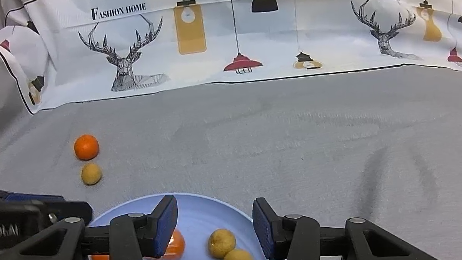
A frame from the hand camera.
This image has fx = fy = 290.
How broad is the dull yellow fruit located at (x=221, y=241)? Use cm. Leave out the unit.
2.6
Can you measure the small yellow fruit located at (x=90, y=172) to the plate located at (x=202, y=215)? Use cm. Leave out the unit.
16.1
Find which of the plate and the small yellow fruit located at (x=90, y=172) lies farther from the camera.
small yellow fruit
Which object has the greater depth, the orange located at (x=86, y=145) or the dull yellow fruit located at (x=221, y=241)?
orange
